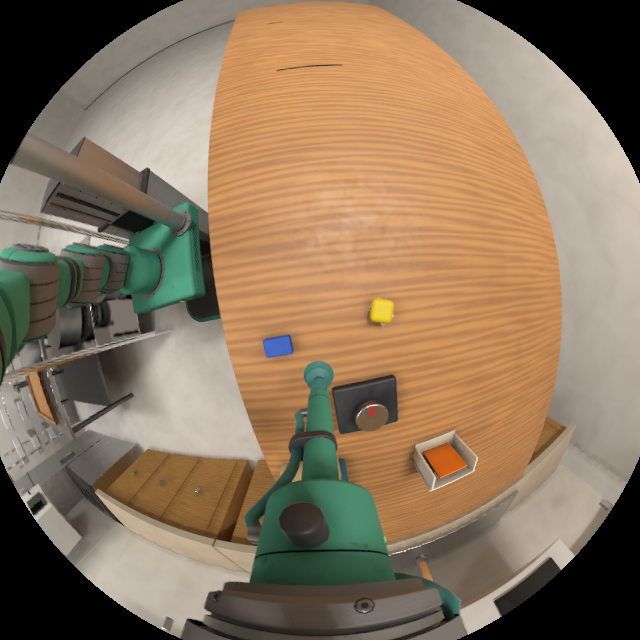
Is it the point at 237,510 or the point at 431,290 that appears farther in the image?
the point at 237,510

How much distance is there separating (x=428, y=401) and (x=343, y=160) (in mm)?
647

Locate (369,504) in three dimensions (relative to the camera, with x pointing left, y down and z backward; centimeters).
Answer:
(-1.7, 6.4, -5.1)

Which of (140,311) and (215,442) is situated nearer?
(140,311)

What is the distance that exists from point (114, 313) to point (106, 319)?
0.139 m

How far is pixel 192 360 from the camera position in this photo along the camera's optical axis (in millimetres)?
1399

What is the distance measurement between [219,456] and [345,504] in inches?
83.12

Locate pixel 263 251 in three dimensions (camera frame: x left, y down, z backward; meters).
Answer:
(0.123, -0.149, -0.428)

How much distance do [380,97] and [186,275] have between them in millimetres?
840

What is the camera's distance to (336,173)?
0.409 metres

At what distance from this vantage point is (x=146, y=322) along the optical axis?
1.360m

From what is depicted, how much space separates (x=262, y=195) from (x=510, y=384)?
93.1 centimetres

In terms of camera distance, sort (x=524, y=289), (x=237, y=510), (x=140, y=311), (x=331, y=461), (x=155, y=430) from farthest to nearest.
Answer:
(x=155, y=430) → (x=237, y=510) → (x=140, y=311) → (x=524, y=289) → (x=331, y=461)

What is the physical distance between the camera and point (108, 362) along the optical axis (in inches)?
54.92

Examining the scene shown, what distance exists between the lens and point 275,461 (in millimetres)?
486

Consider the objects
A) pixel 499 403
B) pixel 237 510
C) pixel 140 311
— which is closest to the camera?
pixel 499 403

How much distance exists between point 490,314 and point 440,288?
0.649 feet

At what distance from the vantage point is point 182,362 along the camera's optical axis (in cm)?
140.0

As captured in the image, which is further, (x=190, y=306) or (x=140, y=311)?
(x=190, y=306)

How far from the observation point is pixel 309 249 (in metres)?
0.429

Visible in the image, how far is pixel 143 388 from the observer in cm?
142.5

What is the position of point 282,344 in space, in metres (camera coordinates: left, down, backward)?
(0.078, 0.051, -0.428)

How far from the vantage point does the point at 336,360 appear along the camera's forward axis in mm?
456
